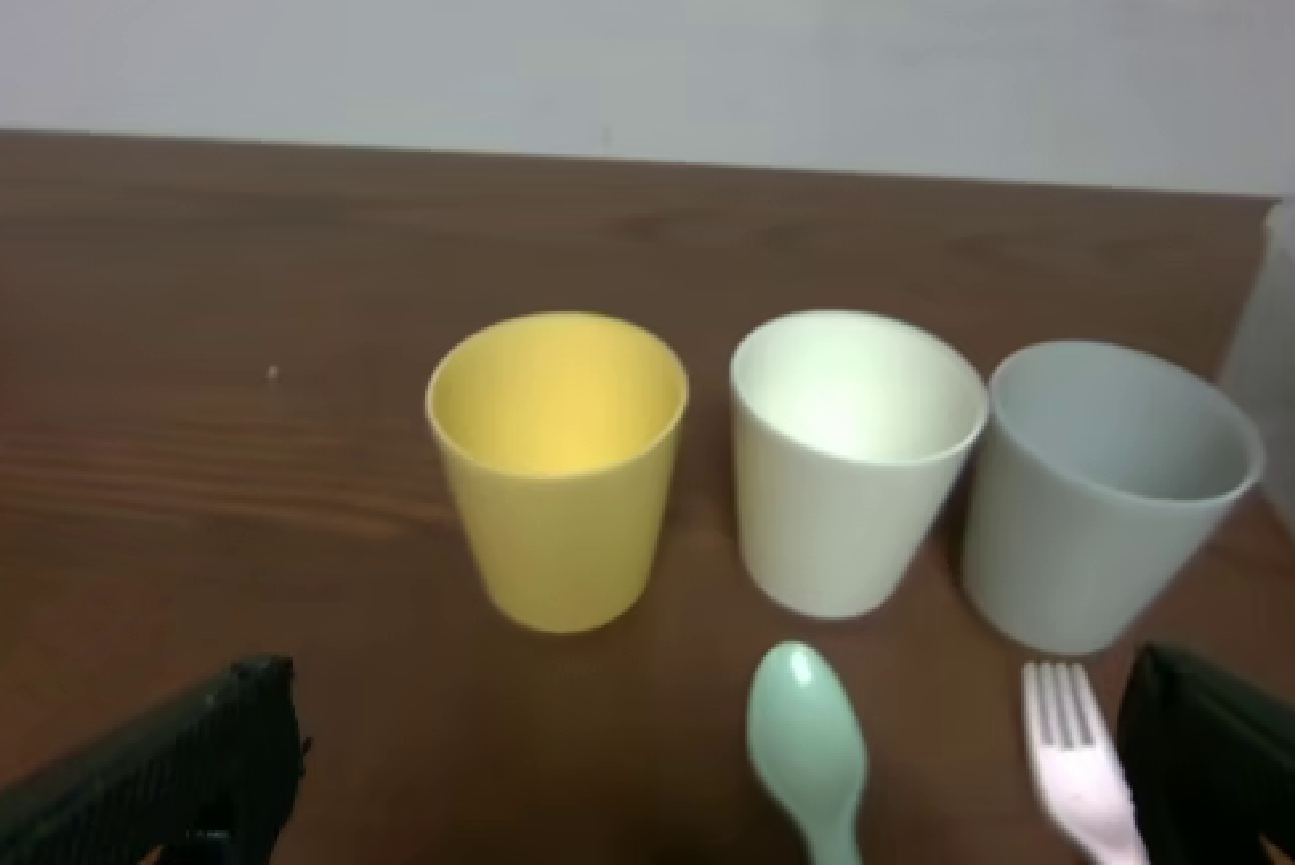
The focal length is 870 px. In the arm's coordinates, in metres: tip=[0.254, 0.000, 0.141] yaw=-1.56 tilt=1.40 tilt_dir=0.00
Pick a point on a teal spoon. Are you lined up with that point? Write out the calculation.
Teal spoon: at (801, 719)
Going straight down, the gripper lands: below the image
Error right in the image ≈ 0.044 m
Error up in the image ≈ 0.091 m
Image right, in the arm's axes = (cos(yaw), sin(yaw)) = (cos(-1.56), sin(-1.56)) = (0.011, -1.000)
Image up, in the arm's axes = (-sin(yaw), cos(yaw)) = (1.000, 0.011)
Move = error right × image right + error up × image up = 0.044 × (0.011, -1.000) + 0.091 × (1.000, 0.011) = (0.091, -0.043) m
Goal = tip + move = (0.254, 0.000) + (0.091, -0.043) = (0.345, -0.043) m
Distance to move = √(0.091² + (-0.043)²) = 0.101 m
Lined up (within 0.02 m)? 0.101 ≥ 0.02, so no
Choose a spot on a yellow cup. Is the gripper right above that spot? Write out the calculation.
Yellow cup: at (559, 387)
Going straight down, the gripper lands: below the image
Error right in the image ≈ -0.038 m
Error up in the image ≈ 0.180 m
Image right, in the arm's axes = (cos(yaw), sin(yaw)) = (cos(-1.56), sin(-1.56)) = (0.011, -1.000)
Image up, in the arm's axes = (-sin(yaw), cos(yaw)) = (1.000, 0.011)
Move = error right × image right + error up × image up = -0.038 × (0.011, -1.000) + 0.180 × (1.000, 0.011) = (0.180, 0.040) m
Goal = tip + move = (0.254, 0.000) + (0.180, 0.040) = (0.434, 0.040) m
Distance to move = √(0.180² + 0.040²) = 0.184 m
Lined up (within 0.02 m)? 0.184 ≥ 0.02, so no
